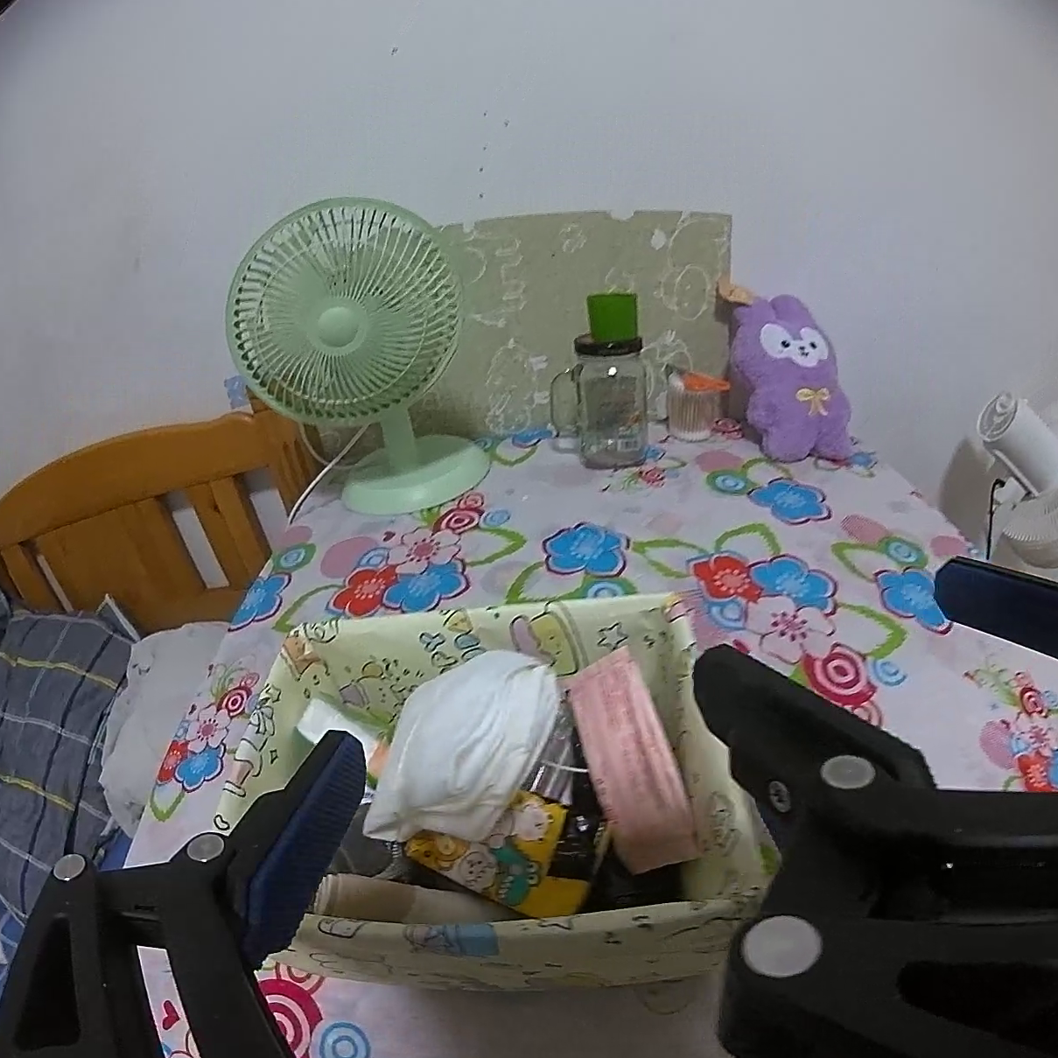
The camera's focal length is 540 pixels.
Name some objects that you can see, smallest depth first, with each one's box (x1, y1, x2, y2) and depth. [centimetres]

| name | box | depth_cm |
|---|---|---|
| yellow cartoon packet | [404, 789, 608, 918] | 19.3 |
| white cloth | [365, 650, 559, 842] | 19.6 |
| pink packet | [568, 648, 700, 874] | 20.6 |
| green desk fan | [227, 198, 490, 515] | 36.7 |
| white cloth | [100, 622, 227, 837] | 48.4 |
| glass mason jar | [550, 334, 649, 469] | 52.8 |
| purple plush toy | [732, 296, 853, 462] | 53.6 |
| cotton swab container | [667, 370, 729, 442] | 58.6 |

